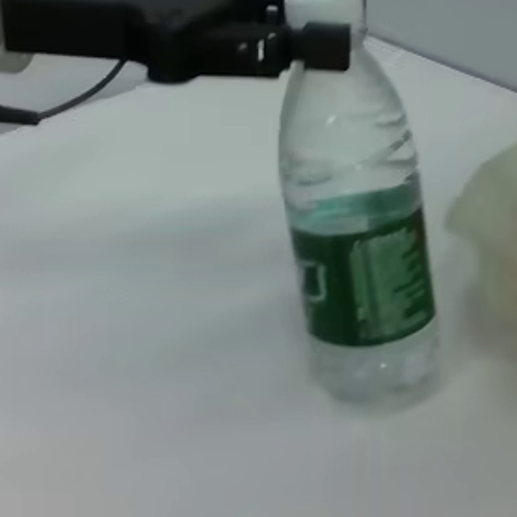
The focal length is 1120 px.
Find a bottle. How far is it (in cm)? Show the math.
Position in the image: (348, 153)
Endpoints: (286, 200), (418, 181)
Size in the image = √((418 − 286)² + (200 − 181)²) = 133 px
Physical size ≈ 5.6 cm
Distance = focal length × physical size ÷ size in the image = 1120 × 5.6 ÷ 133 = 47.2 cm
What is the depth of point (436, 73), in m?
0.857
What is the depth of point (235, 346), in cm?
56.8
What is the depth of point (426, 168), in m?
0.712
